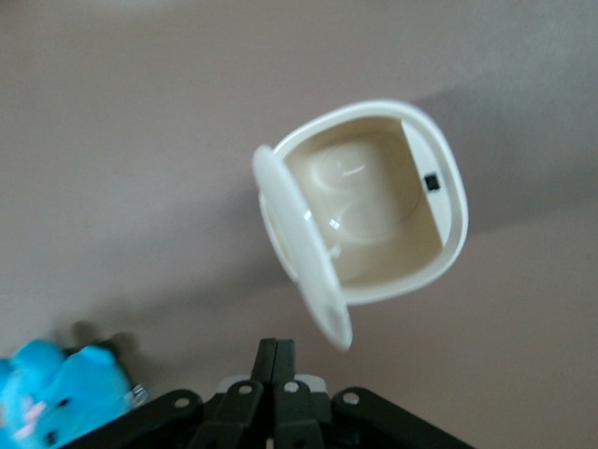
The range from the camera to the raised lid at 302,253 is 22.1 cm.
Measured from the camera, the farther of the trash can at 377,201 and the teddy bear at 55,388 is the teddy bear.
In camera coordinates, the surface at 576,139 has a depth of 31.2 cm.
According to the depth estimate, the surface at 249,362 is 45.0 cm from the camera.
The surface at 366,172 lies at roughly 36.0 cm from the camera.
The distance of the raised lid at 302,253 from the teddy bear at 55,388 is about 43.1 cm.
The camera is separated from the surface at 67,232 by 46.9 cm.
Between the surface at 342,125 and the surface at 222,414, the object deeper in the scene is the surface at 342,125.
